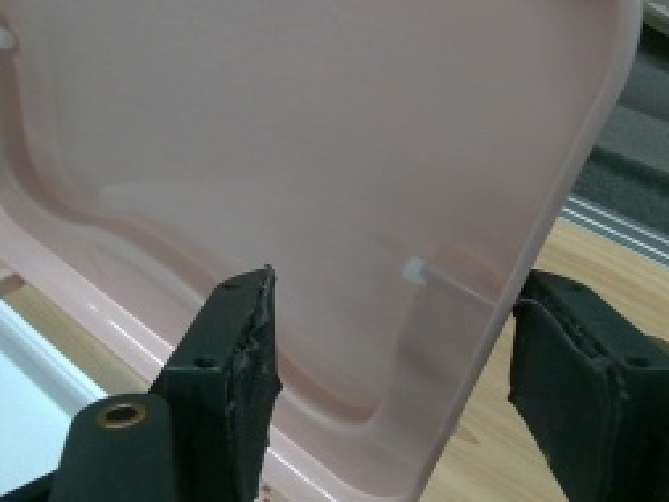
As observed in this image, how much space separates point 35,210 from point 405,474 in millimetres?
164

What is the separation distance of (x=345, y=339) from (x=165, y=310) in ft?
0.215

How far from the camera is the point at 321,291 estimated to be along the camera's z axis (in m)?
0.159

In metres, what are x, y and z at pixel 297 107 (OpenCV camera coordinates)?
(-0.009, -0.033, 0.136)

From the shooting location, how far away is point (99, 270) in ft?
0.664

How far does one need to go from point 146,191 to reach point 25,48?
66mm

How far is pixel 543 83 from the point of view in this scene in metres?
0.089

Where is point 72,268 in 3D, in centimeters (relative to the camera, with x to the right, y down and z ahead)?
(-9.4, 0.6, 20.9)

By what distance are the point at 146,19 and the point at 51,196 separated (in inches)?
3.34

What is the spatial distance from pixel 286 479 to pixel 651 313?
0.292 m

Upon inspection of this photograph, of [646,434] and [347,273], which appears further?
[347,273]

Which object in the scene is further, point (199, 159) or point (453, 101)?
point (199, 159)

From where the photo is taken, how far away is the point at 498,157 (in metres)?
0.097

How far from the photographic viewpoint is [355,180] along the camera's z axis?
0.428ft

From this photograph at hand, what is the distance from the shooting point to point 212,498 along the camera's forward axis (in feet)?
0.239

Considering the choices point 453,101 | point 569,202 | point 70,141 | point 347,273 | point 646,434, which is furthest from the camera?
point 569,202

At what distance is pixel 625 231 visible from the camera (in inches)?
47.60

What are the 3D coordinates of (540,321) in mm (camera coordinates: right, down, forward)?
(32, 11, 88)

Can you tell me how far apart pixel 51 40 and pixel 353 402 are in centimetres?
15.2

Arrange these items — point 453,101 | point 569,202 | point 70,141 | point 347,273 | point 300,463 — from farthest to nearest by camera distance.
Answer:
point 569,202 → point 70,141 → point 300,463 → point 347,273 → point 453,101

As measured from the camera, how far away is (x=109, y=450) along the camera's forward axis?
60 mm

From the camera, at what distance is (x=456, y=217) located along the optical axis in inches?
4.31

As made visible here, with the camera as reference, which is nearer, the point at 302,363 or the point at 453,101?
the point at 453,101
